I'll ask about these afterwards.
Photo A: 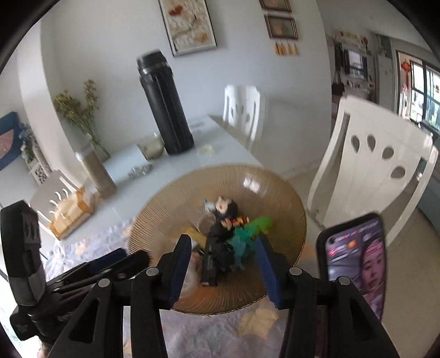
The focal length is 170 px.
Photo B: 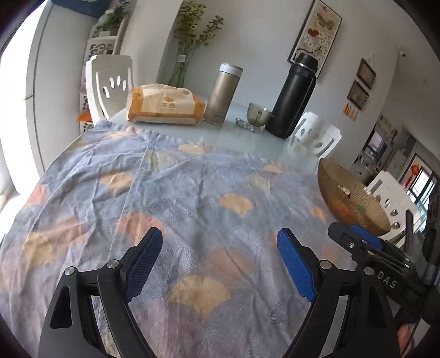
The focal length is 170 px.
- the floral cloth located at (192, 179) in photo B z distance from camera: 25.4 cm
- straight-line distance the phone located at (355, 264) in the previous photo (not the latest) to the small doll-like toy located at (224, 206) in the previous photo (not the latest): 22.5 cm
